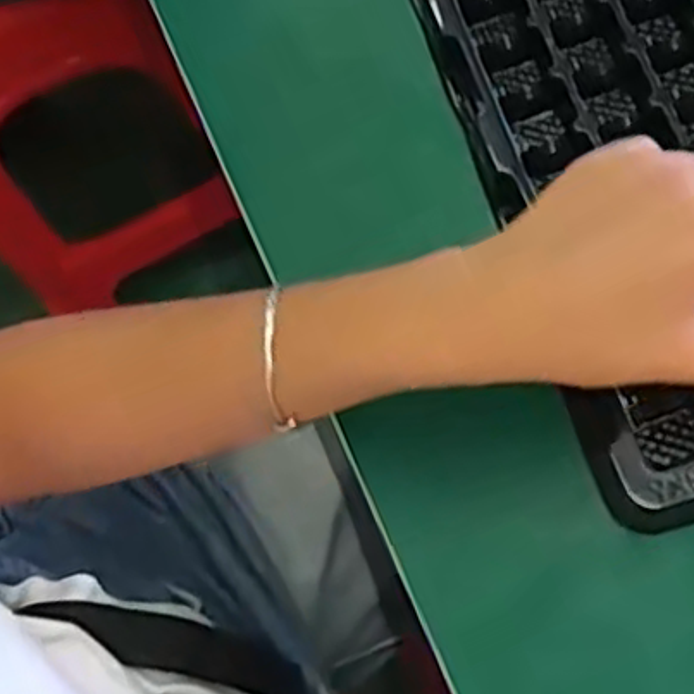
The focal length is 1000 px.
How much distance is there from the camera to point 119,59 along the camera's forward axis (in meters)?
0.982

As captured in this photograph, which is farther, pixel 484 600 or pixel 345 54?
pixel 345 54

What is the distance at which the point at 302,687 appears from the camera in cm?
51.9

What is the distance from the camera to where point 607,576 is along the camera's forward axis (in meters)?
0.421

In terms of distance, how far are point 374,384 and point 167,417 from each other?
0.085 meters

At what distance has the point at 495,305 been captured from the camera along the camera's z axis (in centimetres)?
36.4

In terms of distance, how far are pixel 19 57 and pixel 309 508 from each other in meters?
0.587

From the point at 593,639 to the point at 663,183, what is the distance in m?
0.195

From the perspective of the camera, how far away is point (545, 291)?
1.174 ft

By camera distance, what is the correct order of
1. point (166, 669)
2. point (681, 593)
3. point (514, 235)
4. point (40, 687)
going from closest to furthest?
1. point (40, 687)
2. point (514, 235)
3. point (681, 593)
4. point (166, 669)

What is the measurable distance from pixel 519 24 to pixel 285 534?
1.022 feet

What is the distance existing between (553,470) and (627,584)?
5.6 cm

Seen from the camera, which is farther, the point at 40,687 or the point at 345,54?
the point at 345,54

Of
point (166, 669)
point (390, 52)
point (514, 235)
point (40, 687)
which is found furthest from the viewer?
point (390, 52)

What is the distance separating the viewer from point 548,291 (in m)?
0.357

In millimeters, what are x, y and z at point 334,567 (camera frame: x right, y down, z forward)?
(-5, 127, 602)

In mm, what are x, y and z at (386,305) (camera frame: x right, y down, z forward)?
(16, -16, 382)

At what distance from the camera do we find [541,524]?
1.408ft

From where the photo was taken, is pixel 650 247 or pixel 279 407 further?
pixel 279 407

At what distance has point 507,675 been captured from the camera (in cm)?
42.4

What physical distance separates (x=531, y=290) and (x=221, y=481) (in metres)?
0.286

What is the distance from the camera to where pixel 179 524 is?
1.937ft

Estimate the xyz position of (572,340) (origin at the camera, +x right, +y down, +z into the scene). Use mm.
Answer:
(82, -2, 359)
